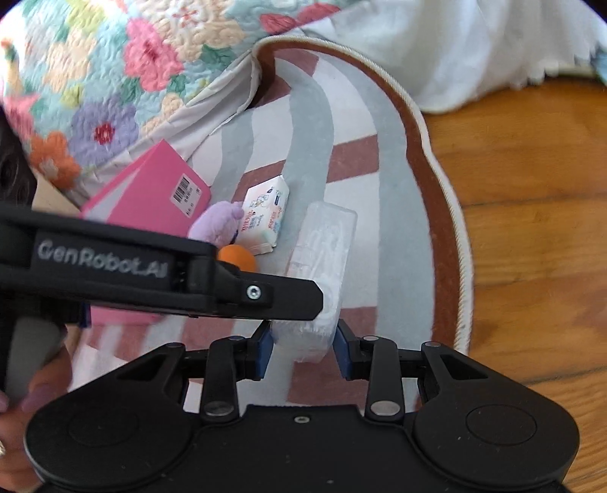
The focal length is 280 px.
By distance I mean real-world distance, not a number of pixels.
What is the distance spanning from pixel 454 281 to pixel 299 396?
0.13m

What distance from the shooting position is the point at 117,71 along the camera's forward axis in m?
0.35

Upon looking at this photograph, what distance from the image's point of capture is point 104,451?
36mm

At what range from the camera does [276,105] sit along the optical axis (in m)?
0.39

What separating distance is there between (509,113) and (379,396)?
1.105 ft

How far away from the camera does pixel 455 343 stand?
0.479ft

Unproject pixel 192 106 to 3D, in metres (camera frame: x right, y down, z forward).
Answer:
(-0.181, -0.263, 0.399)

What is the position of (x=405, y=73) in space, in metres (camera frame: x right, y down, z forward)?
(0.121, -0.217, 0.255)

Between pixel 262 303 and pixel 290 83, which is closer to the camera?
pixel 262 303

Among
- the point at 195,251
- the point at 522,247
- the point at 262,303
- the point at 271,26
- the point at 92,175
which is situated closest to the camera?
the point at 195,251

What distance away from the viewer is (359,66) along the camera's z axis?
25.6cm

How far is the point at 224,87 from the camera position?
15.00 inches

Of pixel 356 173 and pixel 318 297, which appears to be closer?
pixel 318 297

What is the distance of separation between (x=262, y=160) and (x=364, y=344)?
1.075ft

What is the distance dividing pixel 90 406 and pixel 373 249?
0.20 meters

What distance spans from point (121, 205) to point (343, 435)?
0.29 metres

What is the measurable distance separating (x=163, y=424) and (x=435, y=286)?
0.17m

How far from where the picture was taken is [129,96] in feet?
1.26

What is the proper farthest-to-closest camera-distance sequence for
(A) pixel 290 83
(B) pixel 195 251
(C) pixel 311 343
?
1. (A) pixel 290 83
2. (C) pixel 311 343
3. (B) pixel 195 251

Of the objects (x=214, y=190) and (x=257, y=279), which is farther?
(x=214, y=190)

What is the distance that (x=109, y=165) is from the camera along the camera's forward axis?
443 mm

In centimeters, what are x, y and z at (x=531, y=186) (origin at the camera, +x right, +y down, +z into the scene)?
(19.3, -6.4, 17.1)

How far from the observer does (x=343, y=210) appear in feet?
0.51
